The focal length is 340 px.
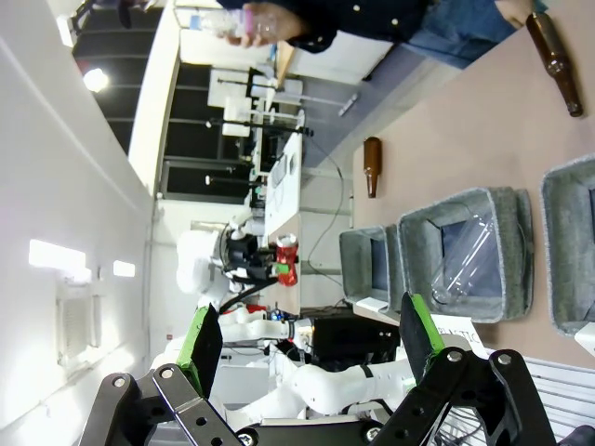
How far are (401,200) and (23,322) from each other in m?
2.129

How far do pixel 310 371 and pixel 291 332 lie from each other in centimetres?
120.3

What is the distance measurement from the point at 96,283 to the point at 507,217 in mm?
3292

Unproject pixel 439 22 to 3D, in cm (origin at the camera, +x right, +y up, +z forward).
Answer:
(34.3, 50.0, 66.2)

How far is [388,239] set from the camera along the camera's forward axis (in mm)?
791

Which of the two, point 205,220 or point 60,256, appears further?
point 205,220

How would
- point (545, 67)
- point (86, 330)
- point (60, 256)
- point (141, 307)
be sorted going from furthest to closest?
point (141, 307), point (86, 330), point (60, 256), point (545, 67)

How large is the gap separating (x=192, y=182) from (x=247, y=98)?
1.646 meters

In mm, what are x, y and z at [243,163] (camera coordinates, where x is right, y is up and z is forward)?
(-920, 1095, 5591)

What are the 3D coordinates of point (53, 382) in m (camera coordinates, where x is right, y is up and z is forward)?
(-1.707, -1.073, 1.742)

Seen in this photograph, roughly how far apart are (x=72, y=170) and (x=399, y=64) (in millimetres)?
2738

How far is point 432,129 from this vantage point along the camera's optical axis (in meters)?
0.775

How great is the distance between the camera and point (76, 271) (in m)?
2.363

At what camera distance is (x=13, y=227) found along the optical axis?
145.6 centimetres

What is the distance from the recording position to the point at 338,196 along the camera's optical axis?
125.17 inches

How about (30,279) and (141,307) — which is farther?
(141,307)

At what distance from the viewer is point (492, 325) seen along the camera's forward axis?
555mm

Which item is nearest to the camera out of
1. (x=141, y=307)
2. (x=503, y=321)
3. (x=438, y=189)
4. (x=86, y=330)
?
(x=503, y=321)

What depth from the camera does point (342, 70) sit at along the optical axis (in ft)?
8.959

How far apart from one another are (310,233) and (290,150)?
1.084 m

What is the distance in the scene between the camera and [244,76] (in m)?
5.079

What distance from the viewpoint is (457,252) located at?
26.26 inches

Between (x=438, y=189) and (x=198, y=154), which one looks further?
(x=198, y=154)
